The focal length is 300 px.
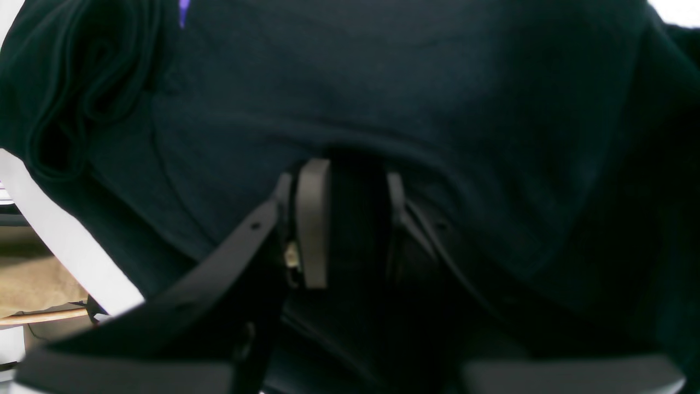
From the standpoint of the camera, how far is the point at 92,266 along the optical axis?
23.8 cm

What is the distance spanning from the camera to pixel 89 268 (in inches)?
9.43

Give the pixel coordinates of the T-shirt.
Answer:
[383, 82]

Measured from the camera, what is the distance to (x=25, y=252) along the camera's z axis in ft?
2.472
